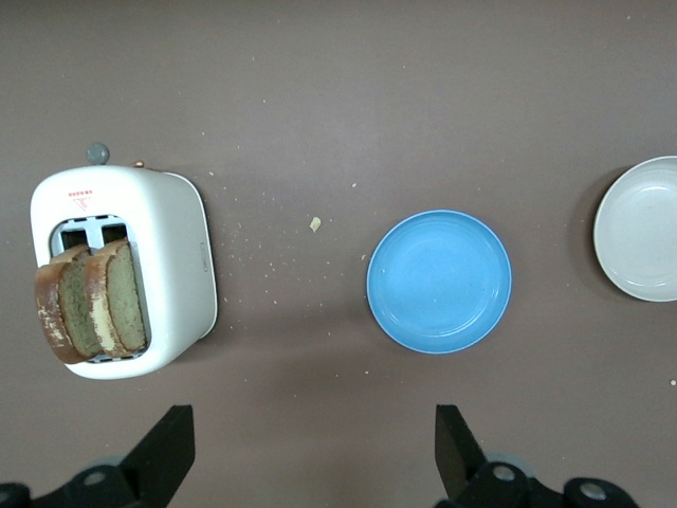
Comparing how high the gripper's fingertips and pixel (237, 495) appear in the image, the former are higher.
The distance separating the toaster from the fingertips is 35.4 cm.
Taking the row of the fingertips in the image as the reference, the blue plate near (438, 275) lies above it.
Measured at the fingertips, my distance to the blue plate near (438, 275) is 43.7 cm.
